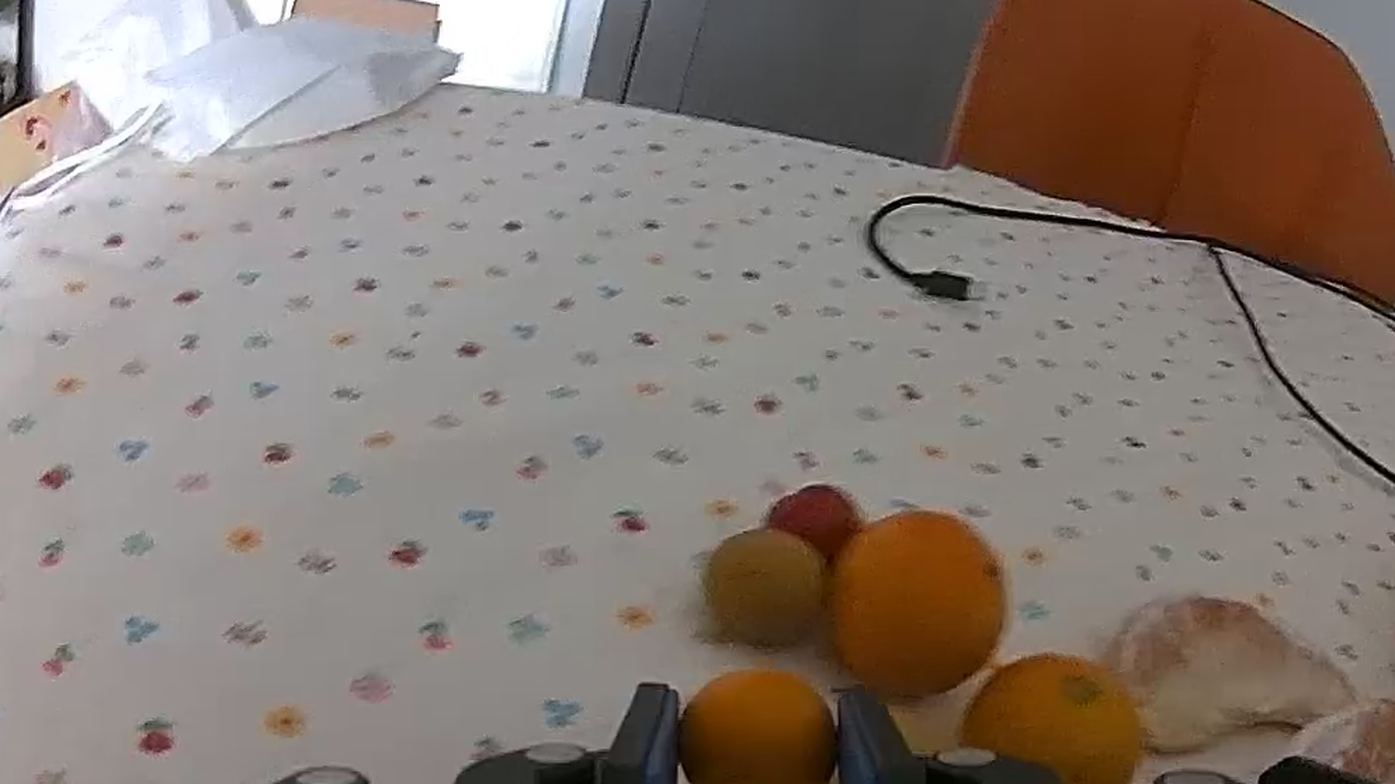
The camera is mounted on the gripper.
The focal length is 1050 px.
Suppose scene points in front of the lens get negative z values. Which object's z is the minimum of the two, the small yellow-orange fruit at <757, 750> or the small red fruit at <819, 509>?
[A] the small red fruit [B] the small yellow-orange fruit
[A] the small red fruit
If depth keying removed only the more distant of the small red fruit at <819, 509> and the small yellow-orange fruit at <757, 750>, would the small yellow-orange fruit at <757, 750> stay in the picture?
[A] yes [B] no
[A] yes
